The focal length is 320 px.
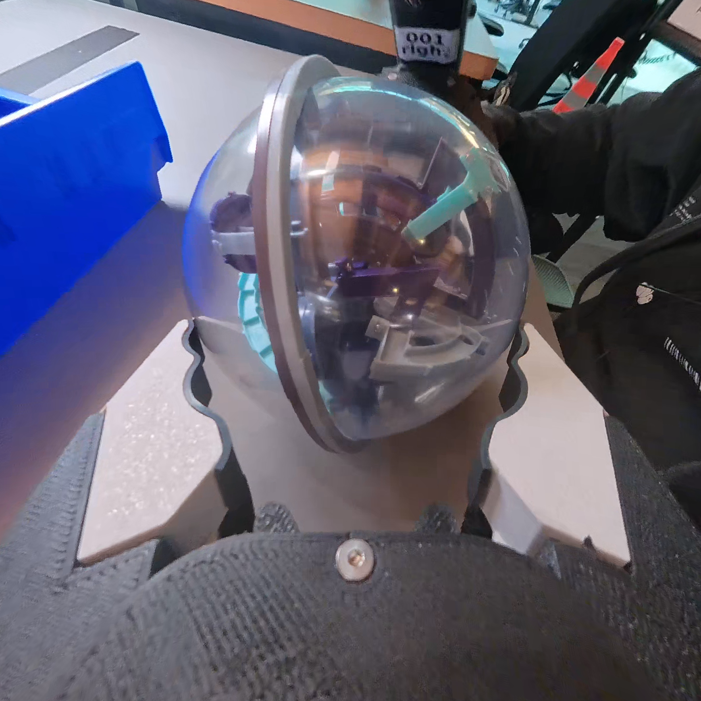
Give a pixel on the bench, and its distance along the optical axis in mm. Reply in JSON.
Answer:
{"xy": [207, 55], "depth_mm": 480}

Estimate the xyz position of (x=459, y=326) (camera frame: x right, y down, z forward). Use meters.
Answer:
(0.036, -0.008, 0.104)

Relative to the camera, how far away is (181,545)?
0.06 m

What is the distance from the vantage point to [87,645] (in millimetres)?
46

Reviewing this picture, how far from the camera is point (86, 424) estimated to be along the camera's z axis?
0.261 ft

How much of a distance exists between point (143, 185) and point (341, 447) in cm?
27.6

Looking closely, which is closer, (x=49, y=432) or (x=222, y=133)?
(x=49, y=432)

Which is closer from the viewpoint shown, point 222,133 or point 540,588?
point 540,588

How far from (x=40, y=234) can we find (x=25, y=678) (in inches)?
8.91

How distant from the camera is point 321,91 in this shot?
99 millimetres

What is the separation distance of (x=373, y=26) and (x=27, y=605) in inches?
29.10

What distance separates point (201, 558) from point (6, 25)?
0.73 meters

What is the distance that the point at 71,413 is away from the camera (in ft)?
0.60

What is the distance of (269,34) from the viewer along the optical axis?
556mm

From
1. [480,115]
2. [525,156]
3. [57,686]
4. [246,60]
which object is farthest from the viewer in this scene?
[246,60]

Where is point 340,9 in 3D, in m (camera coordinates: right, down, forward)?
(-0.015, -0.573, 0.519)

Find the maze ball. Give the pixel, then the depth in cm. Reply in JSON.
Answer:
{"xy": [355, 248], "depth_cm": 9.5}

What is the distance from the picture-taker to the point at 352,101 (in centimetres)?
10.0

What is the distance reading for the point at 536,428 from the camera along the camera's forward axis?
0.08 metres
